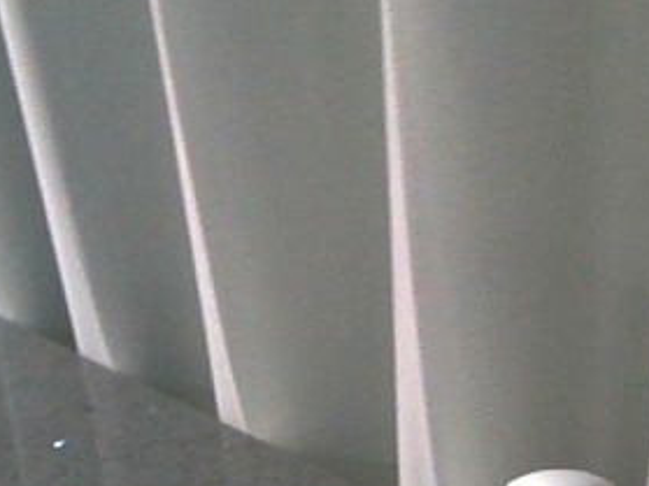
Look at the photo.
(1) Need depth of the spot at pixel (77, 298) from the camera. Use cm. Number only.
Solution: 64.8
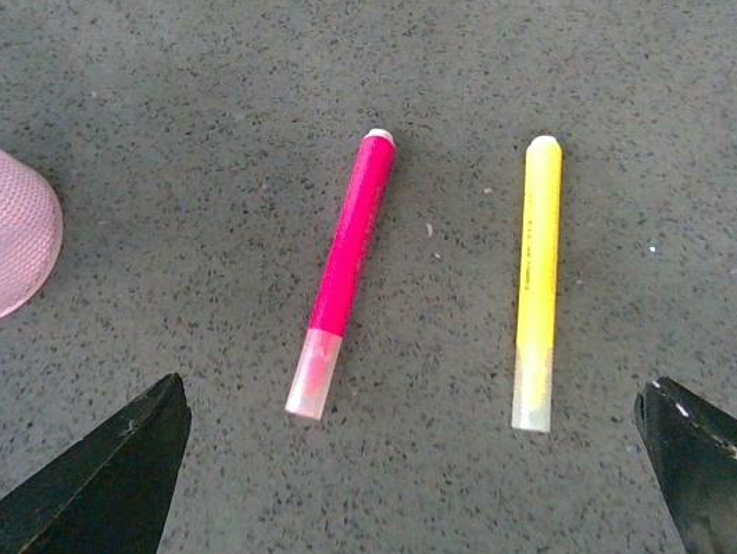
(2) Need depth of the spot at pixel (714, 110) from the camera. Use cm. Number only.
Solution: 26.9
